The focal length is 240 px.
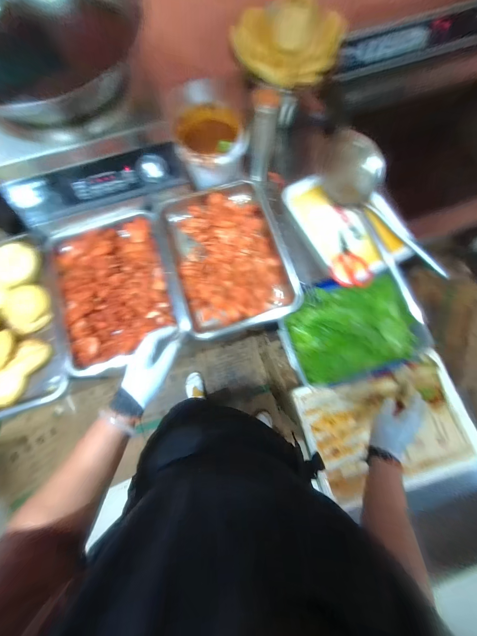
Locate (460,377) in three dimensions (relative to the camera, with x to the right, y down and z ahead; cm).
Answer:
(140.9, 38.1, 154.3)

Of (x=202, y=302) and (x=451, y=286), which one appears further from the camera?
(x=451, y=286)

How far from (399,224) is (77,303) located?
36.29 inches

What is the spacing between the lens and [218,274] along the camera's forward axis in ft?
2.13

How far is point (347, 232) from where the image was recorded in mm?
724

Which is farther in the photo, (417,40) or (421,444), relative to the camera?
(417,40)

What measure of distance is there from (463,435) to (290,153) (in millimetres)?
1126

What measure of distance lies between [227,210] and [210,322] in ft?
1.10

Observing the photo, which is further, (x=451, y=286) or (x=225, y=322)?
(x=451, y=286)

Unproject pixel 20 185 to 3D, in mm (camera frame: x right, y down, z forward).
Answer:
(-536, -327, 597)

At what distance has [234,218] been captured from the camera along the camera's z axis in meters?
0.70

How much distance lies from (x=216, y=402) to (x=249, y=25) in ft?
4.87

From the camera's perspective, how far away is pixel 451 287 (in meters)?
1.50

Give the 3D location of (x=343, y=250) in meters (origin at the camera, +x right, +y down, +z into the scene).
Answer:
(0.304, -0.194, 0.703)

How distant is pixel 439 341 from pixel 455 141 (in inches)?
45.56

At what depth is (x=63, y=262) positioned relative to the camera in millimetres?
675

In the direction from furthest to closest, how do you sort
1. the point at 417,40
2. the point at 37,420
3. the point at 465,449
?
the point at 37,420, the point at 417,40, the point at 465,449

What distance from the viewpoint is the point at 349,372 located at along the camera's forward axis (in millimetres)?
674

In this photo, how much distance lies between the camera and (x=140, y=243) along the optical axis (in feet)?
2.23

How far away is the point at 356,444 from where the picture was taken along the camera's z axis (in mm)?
711

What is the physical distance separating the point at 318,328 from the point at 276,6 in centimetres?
94.1

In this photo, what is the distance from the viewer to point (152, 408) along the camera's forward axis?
1425 millimetres

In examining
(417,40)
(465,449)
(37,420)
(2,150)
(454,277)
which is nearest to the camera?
(2,150)
